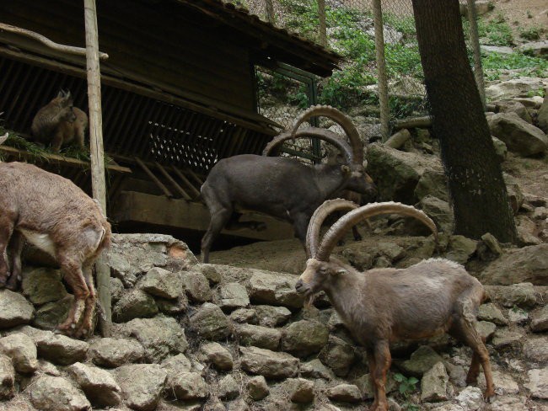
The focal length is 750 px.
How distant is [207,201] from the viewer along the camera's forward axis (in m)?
9.53

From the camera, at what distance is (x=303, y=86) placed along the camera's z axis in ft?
57.2

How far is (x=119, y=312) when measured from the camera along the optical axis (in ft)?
21.0

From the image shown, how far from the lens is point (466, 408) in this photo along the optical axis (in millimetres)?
6734

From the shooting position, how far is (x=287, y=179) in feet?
31.8

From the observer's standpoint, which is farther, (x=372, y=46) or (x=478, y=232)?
(x=372, y=46)

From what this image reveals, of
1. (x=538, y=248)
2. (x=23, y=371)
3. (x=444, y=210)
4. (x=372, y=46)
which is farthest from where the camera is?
(x=372, y=46)

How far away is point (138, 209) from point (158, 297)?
10.2 feet

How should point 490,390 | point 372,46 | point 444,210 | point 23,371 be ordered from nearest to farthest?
point 23,371, point 490,390, point 444,210, point 372,46

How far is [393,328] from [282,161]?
3.53 metres

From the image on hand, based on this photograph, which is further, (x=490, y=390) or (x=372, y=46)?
(x=372, y=46)

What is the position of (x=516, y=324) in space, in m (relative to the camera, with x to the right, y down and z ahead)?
(2.50, 1.23, 7.78)

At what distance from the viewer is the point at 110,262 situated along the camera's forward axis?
21.9ft

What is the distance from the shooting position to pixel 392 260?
9227 millimetres

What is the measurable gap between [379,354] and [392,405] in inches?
18.1

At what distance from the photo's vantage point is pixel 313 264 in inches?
282

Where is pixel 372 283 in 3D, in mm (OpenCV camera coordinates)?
(935, 743, 7176)

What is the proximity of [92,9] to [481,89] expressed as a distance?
10999 millimetres

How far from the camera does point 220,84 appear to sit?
12.0 metres

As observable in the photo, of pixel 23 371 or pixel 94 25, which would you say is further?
pixel 94 25

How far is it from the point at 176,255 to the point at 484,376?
10.3 ft

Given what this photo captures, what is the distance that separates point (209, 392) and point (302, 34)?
52.6ft

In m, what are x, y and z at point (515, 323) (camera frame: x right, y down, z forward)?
(2.49, 1.22, 7.78)
